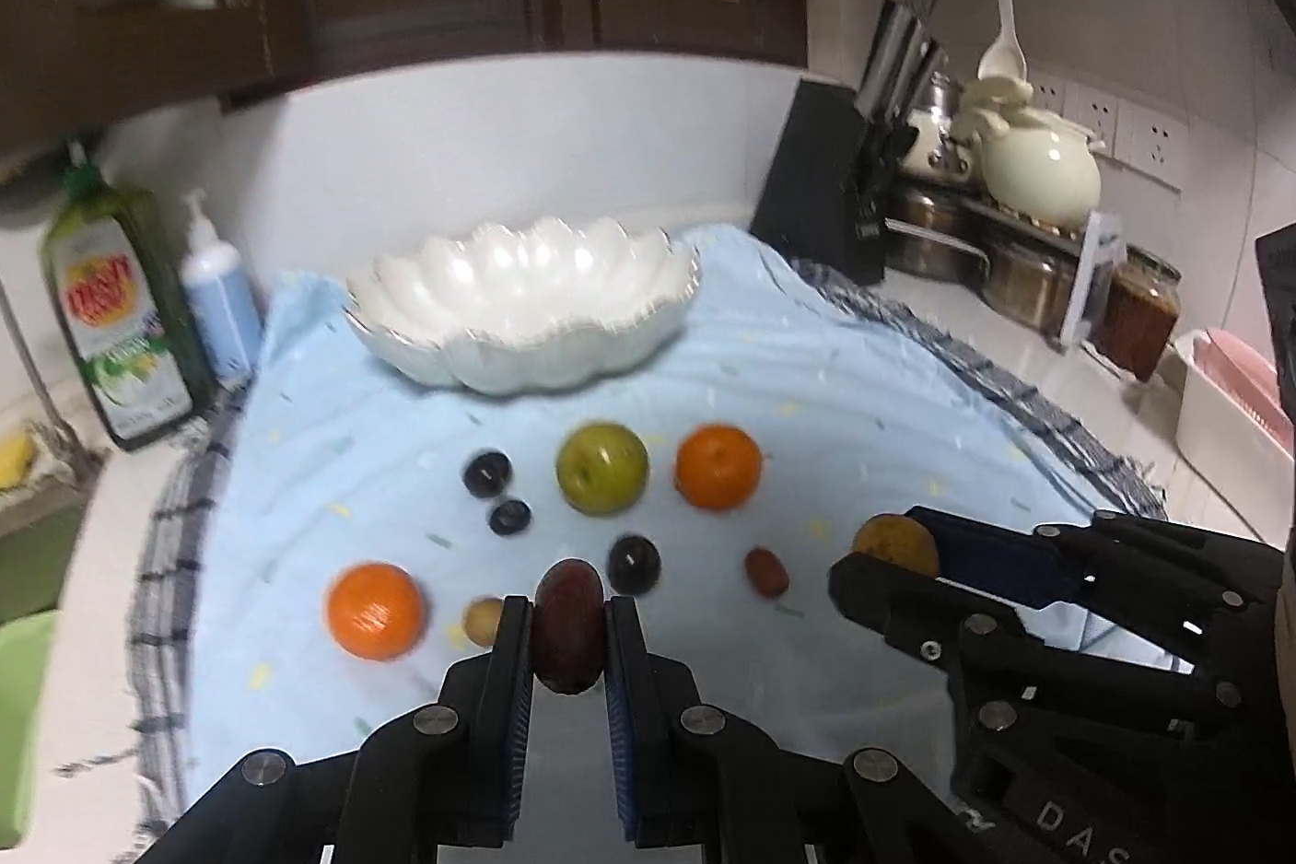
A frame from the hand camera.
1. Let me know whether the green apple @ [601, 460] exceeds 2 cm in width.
yes
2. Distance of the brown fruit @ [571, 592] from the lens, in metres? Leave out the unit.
0.116
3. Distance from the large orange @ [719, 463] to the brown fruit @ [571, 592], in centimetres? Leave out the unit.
18.2
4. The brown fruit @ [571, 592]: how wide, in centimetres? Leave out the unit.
1.4
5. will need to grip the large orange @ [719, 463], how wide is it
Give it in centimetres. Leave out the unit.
4.5
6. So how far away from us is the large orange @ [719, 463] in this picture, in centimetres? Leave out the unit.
27.9
